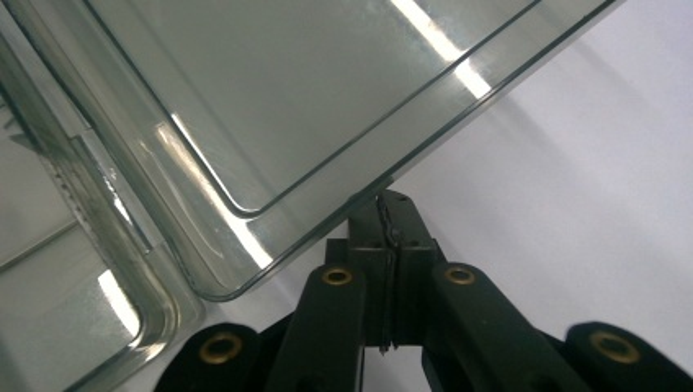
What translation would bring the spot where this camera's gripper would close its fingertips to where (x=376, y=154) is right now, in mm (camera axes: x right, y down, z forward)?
(1, -20, 0)

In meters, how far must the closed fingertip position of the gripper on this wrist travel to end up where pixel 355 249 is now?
0.036

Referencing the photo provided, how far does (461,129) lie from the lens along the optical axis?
0.411 feet

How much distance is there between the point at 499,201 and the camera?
11.8cm

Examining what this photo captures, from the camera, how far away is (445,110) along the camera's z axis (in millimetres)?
127

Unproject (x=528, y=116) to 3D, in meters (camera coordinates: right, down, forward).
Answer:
(0.066, -0.029, 0.129)

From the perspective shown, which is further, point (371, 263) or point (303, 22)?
point (303, 22)

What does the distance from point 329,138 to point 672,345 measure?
0.125m

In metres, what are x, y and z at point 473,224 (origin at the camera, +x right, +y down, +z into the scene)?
(0.041, 0.009, 0.115)

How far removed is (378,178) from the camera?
0.325 ft

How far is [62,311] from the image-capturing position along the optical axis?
0.323ft

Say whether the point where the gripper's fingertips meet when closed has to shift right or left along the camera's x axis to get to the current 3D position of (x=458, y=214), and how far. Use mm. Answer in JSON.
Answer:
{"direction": "right", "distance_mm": 28}

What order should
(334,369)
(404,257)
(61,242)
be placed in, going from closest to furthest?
(334,369) → (404,257) → (61,242)

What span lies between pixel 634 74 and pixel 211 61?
161mm

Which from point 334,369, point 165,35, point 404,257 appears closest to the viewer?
point 334,369

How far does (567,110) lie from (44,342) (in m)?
0.182

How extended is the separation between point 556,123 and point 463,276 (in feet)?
0.299

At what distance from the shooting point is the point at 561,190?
0.121 m

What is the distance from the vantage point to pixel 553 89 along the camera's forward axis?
0.133 m

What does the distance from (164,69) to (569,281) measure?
0.150 meters

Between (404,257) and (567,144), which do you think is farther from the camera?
(567,144)

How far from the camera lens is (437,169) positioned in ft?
0.394

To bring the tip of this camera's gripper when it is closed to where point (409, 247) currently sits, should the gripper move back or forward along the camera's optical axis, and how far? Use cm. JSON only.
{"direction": "back", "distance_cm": 3.7}

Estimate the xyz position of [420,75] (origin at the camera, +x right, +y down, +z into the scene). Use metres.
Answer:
(0.027, -0.044, 0.130)

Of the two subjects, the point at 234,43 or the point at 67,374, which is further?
the point at 234,43

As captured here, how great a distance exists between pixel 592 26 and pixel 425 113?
85 mm

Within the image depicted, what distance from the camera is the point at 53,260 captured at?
10.2 centimetres
